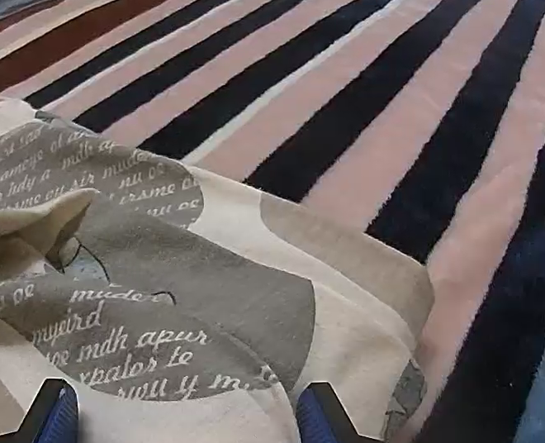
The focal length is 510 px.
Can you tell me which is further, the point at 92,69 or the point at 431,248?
the point at 92,69

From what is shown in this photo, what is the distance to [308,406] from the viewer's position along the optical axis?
4.08 inches

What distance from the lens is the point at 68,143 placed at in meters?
0.21

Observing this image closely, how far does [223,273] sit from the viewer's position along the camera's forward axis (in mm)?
152

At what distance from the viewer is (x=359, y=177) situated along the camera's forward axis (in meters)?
0.25

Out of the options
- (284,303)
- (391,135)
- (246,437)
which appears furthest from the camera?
(391,135)

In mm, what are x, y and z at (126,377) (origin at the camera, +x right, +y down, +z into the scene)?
(-35, 38, 116)

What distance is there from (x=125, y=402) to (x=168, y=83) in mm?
271

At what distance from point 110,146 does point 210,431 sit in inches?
5.49

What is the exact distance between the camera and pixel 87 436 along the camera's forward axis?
0.10 metres

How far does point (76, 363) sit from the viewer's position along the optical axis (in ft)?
0.40

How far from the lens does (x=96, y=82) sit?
0.35 meters

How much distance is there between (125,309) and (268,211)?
6.6cm

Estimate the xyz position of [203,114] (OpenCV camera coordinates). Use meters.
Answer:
(-0.041, -0.065, 0.303)

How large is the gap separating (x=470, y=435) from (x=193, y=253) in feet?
0.37

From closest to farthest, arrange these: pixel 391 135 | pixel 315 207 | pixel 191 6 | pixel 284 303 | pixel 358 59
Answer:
pixel 284 303
pixel 315 207
pixel 391 135
pixel 358 59
pixel 191 6

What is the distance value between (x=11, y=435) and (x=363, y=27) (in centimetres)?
39.0

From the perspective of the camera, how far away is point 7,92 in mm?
360

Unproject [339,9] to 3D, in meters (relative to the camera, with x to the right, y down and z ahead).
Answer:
(0.065, -0.187, 0.422)

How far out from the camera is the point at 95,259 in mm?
163

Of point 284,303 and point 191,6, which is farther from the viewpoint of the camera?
point 191,6

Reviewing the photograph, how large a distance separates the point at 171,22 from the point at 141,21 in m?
0.04
